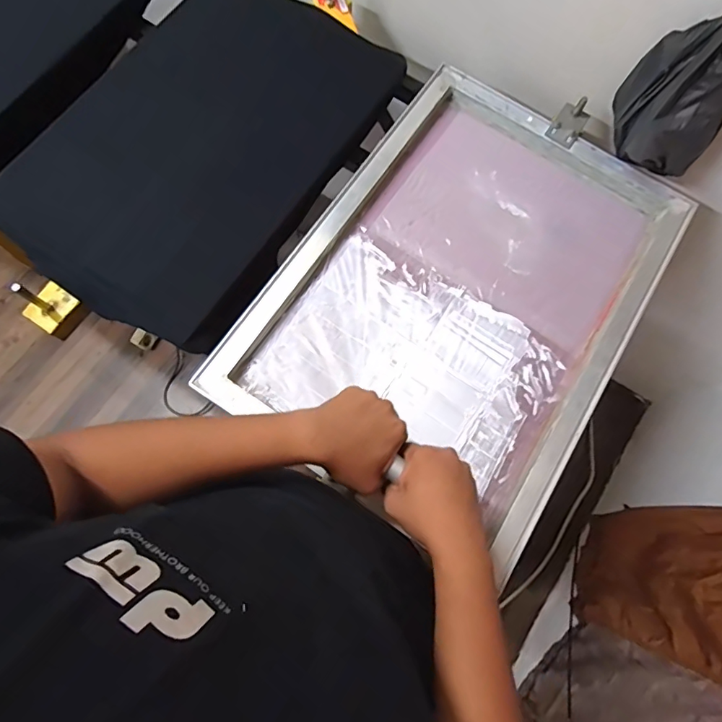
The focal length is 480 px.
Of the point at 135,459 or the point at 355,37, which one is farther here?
the point at 355,37

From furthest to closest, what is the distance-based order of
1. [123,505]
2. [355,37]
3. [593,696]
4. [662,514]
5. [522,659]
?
[522,659] → [662,514] → [593,696] → [355,37] → [123,505]

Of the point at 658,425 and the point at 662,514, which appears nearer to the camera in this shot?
the point at 662,514

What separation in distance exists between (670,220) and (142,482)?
81.0cm

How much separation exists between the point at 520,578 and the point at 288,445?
3.513 ft

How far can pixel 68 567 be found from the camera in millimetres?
236

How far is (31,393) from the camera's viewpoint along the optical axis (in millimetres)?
1471

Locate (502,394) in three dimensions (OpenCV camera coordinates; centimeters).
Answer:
(19.7, 4.6, 67.5)

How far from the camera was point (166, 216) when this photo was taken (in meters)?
0.721

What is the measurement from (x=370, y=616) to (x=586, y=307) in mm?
537

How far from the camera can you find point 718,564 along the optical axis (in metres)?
0.892

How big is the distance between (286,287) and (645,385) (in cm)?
130.7

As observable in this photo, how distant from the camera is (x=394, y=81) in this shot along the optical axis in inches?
32.17

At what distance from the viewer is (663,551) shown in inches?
40.61

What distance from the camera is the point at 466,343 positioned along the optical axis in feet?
2.260

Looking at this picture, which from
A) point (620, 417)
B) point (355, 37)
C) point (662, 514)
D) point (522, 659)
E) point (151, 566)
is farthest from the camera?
point (620, 417)

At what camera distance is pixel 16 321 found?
153.3 centimetres

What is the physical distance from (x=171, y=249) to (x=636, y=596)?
112.8 centimetres

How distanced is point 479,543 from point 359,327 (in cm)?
33.9

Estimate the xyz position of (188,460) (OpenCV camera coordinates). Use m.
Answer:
(-0.150, 0.086, 0.418)

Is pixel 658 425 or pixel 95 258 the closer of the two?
pixel 95 258

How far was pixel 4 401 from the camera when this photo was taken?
144.7 cm

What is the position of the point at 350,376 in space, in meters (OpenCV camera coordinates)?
(-0.015, 0.021, 0.669)
